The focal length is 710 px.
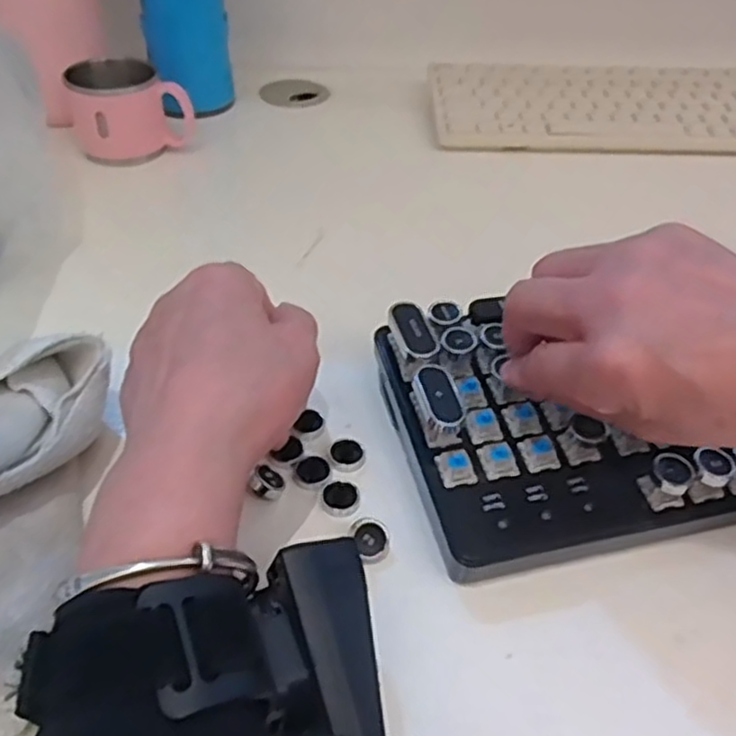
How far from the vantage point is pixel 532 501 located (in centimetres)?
29.1

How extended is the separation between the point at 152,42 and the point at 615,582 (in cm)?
53.3

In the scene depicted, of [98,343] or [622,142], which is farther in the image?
[622,142]

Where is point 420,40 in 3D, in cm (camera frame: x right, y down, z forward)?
(5.3, -33.2, 72.1)

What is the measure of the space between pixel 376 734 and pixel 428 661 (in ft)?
0.183

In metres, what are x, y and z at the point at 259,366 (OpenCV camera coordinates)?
(-0.037, 0.000, 0.245)

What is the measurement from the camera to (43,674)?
0.621ft

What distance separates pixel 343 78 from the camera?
0.673 meters

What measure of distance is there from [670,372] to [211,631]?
16.0 centimetres

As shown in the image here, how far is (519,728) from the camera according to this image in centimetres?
24.7

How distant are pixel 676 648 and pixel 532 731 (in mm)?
69

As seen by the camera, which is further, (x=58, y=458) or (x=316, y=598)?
(x=58, y=458)

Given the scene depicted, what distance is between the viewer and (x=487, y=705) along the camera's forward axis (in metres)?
0.252

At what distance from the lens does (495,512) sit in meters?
0.287

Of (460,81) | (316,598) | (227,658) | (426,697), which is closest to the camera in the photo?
(227,658)

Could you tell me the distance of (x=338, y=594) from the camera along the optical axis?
9.18 inches

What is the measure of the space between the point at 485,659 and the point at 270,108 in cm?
50.8

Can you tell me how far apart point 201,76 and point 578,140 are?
31.8 centimetres

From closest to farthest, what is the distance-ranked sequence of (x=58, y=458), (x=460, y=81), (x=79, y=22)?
(x=58, y=458) < (x=79, y=22) < (x=460, y=81)

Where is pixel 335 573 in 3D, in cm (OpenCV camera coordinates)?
(-1.1, 6.9, 23.7)

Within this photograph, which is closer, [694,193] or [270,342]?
[270,342]

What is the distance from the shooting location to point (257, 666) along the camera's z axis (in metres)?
0.190

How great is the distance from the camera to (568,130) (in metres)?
0.570
